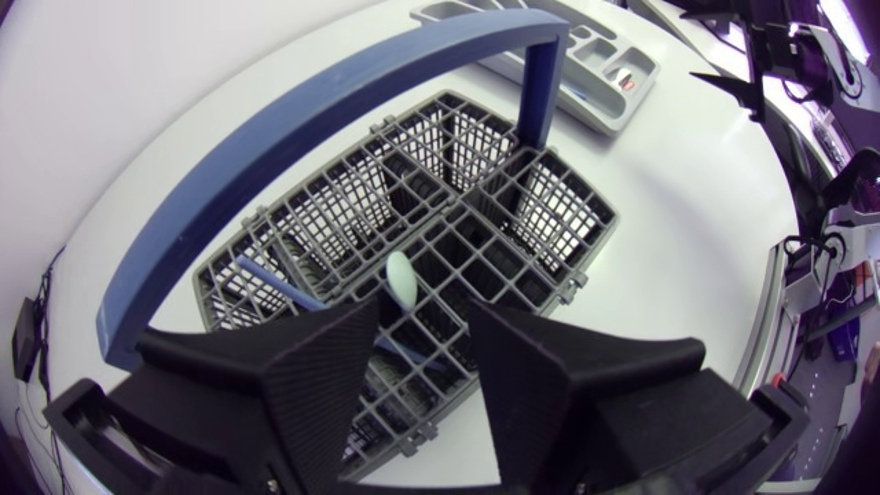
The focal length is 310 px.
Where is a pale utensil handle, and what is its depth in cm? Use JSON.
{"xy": [399, 282], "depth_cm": 13.1}
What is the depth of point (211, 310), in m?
0.148
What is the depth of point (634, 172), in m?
0.314
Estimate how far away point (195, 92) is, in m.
0.436
